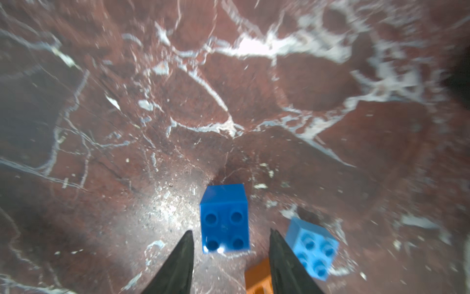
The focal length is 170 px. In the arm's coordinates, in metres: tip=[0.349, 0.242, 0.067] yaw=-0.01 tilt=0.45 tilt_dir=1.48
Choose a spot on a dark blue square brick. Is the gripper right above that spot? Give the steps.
Dark blue square brick: at (223, 218)
Spot straight below the gripper: (231, 228)
Error right in the picture ≈ -0.005 m
Error up in the picture ≈ 0.006 m
Picture right, in the arm's axes = (cos(yaw), sin(yaw)) = (cos(-0.01), sin(-0.01)) = (1.000, -0.010)
Picture up, in the arm's axes = (-sin(yaw), cos(yaw)) = (0.010, 1.000)
Move = error right * picture right + error up * picture up = -0.005 * (1.000, -0.010) + 0.006 * (0.010, 1.000) = (-0.005, 0.006) m
Goal = tip + move = (0.349, 0.242) + (-0.005, 0.006) = (0.344, 0.248) m
Length of the move = sqrt((-0.005)^2 + 0.006^2) = 0.008 m
Lined up (within 0.02 m)? 0.008 < 0.02, so yes
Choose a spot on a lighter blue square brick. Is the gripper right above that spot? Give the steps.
Lighter blue square brick: at (311, 246)
Spot straight below the gripper: (231, 228)
Error right in the picture ≈ 0.065 m
Error up in the picture ≈ -0.024 m
Picture right, in the arm's axes = (cos(yaw), sin(yaw)) = (cos(-0.01), sin(-0.01)) = (1.000, -0.010)
Picture up, in the arm's axes = (-sin(yaw), cos(yaw)) = (0.010, 1.000)
Move = error right * picture right + error up * picture up = 0.065 * (1.000, -0.010) + (-0.024) * (0.010, 1.000) = (0.065, -0.025) m
Goal = tip + move = (0.349, 0.242) + (0.065, -0.025) = (0.414, 0.217) m
Length of the move = sqrt(0.065^2 + (-0.025)^2) = 0.070 m
Lined up (within 0.02 m)? 0.070 >= 0.02, so no
